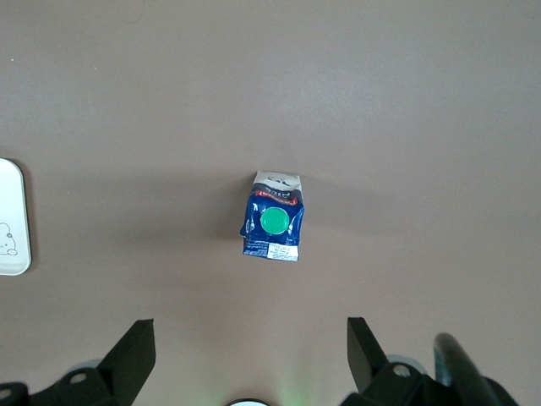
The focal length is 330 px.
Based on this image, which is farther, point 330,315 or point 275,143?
point 330,315

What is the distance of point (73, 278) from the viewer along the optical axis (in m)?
0.630

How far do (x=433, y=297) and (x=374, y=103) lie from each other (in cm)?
38.9

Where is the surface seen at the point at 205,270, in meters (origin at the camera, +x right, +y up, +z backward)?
(-0.127, -0.126, -0.626)

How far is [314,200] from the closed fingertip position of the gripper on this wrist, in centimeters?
44.4

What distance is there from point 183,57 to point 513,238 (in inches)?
26.82

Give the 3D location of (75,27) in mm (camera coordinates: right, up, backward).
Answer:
(-323, 290, -532)

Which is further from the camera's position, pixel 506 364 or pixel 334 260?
pixel 506 364

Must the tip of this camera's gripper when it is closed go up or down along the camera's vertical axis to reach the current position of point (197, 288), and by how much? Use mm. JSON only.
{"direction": "down", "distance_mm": 104}

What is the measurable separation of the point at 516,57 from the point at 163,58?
58.9 cm

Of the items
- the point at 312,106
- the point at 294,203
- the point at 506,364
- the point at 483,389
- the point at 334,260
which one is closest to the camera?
the point at 483,389

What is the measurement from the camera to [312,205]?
597mm

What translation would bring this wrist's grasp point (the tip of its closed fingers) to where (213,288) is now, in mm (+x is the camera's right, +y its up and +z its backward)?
(-104, -102, -470)

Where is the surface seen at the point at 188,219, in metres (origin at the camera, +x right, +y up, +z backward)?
(-0.154, -0.028, -0.603)

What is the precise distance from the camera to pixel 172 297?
63.8 centimetres

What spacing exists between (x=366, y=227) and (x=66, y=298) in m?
0.598

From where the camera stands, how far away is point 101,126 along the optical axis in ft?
1.859

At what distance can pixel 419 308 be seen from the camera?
642 millimetres

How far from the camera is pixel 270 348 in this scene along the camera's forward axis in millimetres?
663

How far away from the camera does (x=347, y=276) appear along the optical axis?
627mm

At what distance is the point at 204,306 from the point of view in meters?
0.643

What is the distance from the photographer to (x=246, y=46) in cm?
53.8

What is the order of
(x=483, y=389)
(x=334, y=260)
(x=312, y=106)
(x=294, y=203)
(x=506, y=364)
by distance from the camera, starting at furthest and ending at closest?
(x=506, y=364) → (x=334, y=260) → (x=312, y=106) → (x=294, y=203) → (x=483, y=389)

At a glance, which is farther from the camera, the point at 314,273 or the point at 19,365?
the point at 19,365

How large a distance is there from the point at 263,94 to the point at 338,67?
13.3 centimetres

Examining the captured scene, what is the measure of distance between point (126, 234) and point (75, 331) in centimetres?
24.0

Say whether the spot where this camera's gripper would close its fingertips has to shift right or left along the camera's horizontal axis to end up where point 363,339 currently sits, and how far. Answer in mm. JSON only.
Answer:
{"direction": "right", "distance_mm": 47}
